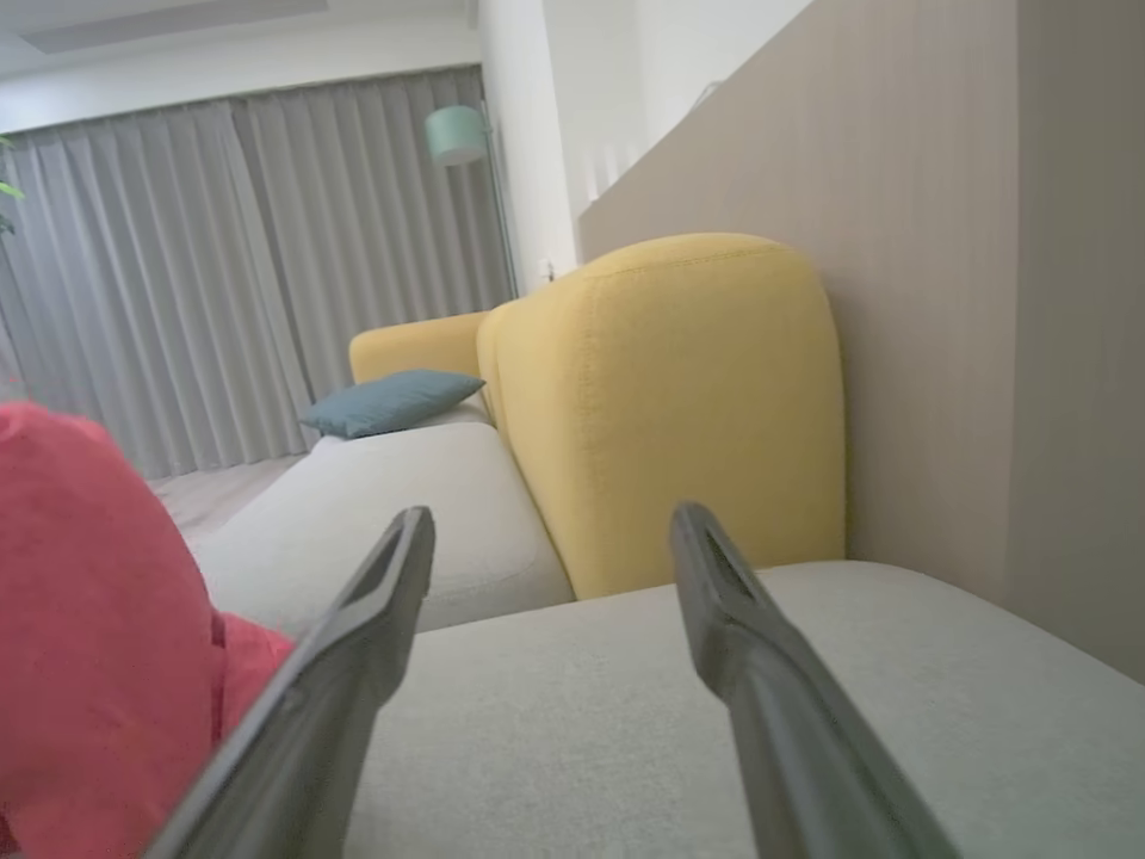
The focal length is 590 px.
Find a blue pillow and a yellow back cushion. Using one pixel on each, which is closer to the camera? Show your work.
Blue pillow: at (387, 403), depth ≈ 173.6 cm
Yellow back cushion: at (663, 362), depth ≈ 57.3 cm
Depths: 57.3 < 173.6
Closer to the camera: yellow back cushion
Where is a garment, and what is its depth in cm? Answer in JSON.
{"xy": [74, 678], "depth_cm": 18.6}
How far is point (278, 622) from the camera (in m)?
0.641
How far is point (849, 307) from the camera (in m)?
0.617
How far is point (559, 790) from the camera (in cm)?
29.5
